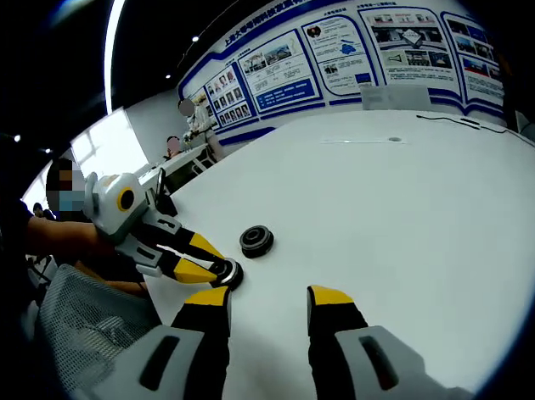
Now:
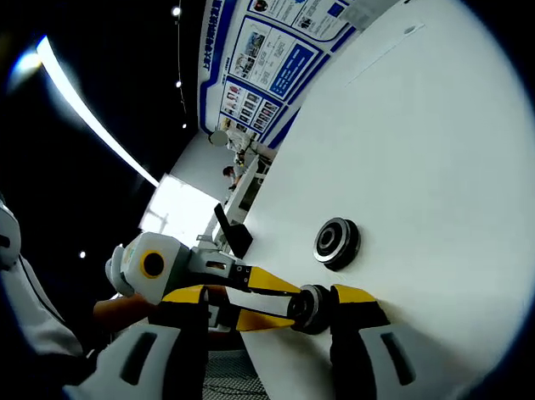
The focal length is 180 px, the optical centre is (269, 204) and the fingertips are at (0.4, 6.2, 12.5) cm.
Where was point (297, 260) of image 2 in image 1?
[220, 239]
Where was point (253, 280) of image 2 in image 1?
[194, 241]
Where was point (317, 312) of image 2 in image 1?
[232, 277]
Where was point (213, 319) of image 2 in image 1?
[155, 260]
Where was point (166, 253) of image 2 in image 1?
[137, 197]
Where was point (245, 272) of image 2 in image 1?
[188, 234]
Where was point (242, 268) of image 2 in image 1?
[186, 231]
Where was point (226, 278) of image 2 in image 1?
[173, 234]
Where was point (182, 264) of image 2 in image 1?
[139, 214]
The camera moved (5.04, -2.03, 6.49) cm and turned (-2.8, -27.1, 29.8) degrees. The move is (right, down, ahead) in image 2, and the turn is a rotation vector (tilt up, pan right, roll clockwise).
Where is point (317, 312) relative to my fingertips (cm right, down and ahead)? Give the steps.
Match in image 1: (232, 277)
Lens distortion: too large to triangulate
Depth ≈ 10.9 cm
Right of the camera ≈ 3.5 cm
Down from the camera ≈ 7.8 cm
From the fingertips = (right, down, depth) − fingertips = (3.5, 7.8, 10.9) − (0.4, 6.2, 12.5) = (3.1, 1.6, -1.6) cm
Between the fingers? maybe
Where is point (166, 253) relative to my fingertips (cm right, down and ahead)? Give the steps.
Match in image 1: (137, 197)
Lens distortion: large, but it has little effect on this depth
Corrected for the turn = (137, 197) rotated by (2.8, 27.1, -29.8) degrees = (246, 225)
Shift in x = 246 − 166 = 80 px
Pixels from centre = 246 − 269 = -23 px
Depth = (focal length × move right − pixels from centre × move ahead) ÷ shift = (180 × 5.04 − (-23) × 6.49) ÷ 80 = (907.2 − (-149.27)) ÷ 80 = 1056.47 ÷ 80 = 13.2 cm
Right of the camera ≈ -8.8 cm
Down from the camera ≈ 4.3 cm
From the fingertips = (right, down, depth) − fingertips = (-8.8, 4.3, 13.2) − (0.4, 6.2, 12.5) = (-9.2, -1.9, 0.7) cm
Between the fingers? no
